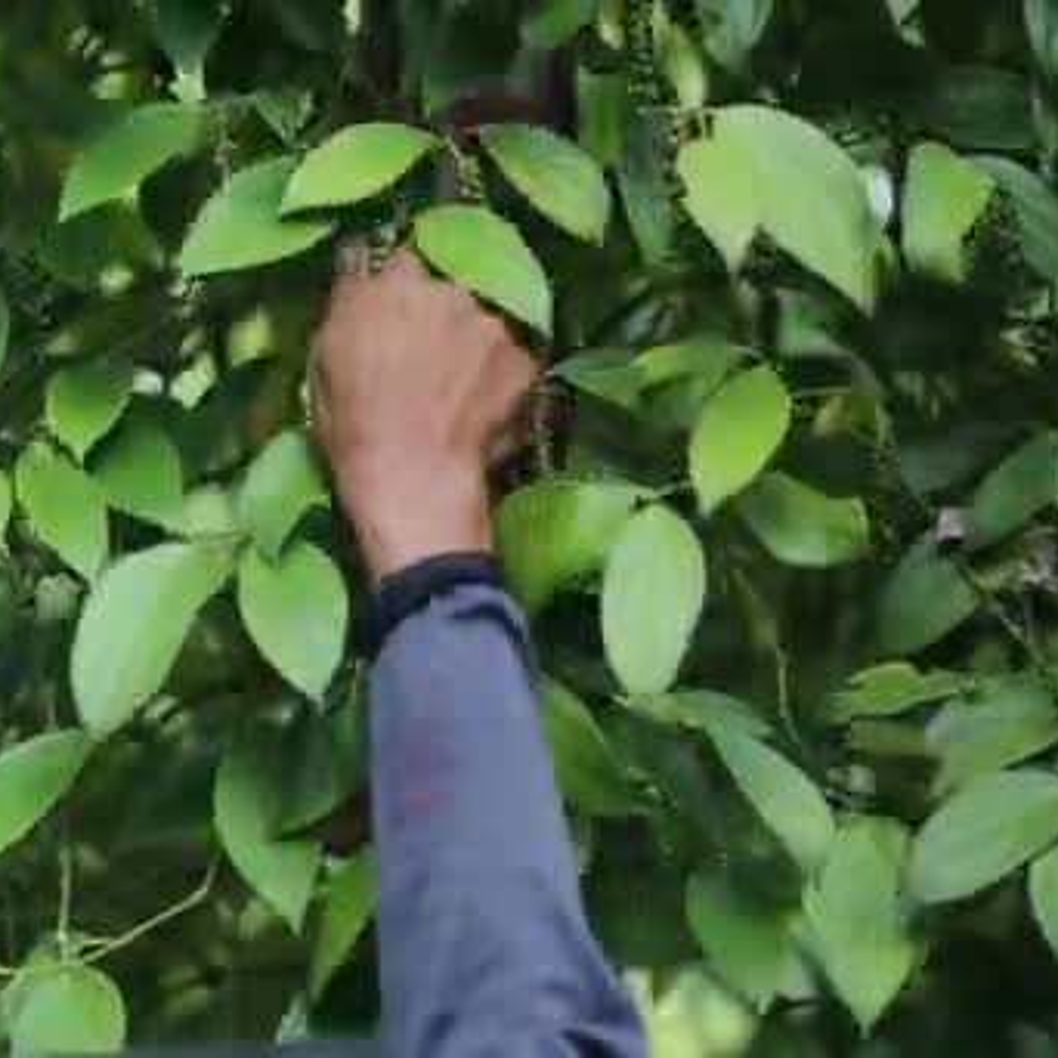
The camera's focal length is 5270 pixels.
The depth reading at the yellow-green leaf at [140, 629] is 2.2 m.
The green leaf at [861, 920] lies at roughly 2.2 m from the camera.
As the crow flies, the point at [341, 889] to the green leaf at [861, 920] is 0.2 m.
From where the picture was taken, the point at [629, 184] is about 2.2 m away.
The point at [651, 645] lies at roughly 2.1 m from the camera.
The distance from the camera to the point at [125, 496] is 2.2 m.
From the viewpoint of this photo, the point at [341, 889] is 2.2 m away.
